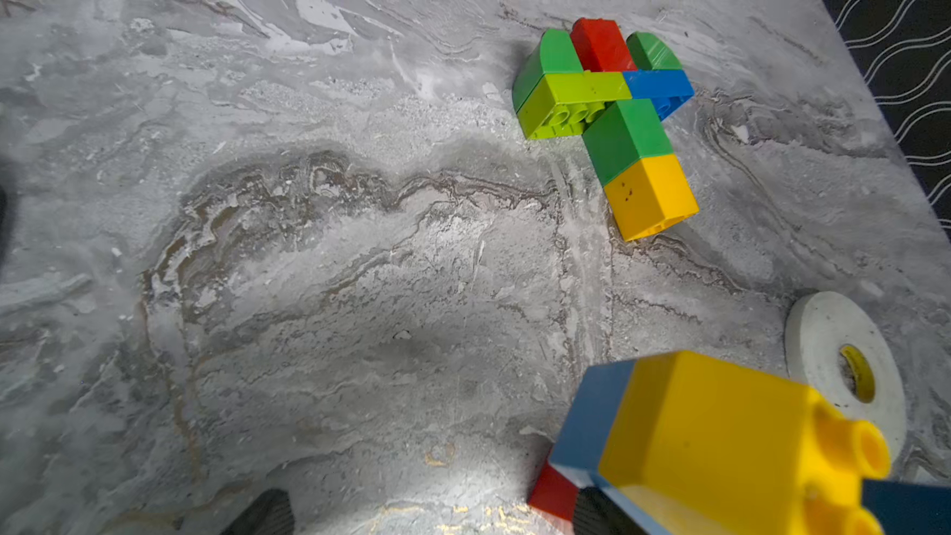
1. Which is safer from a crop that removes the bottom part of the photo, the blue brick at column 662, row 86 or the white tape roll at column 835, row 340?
the blue brick
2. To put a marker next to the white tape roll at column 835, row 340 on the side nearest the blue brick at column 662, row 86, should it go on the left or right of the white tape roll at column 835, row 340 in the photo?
left
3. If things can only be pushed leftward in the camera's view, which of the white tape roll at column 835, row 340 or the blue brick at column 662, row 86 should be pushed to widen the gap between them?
the blue brick
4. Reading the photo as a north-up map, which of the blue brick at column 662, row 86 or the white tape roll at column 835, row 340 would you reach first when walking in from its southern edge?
the white tape roll
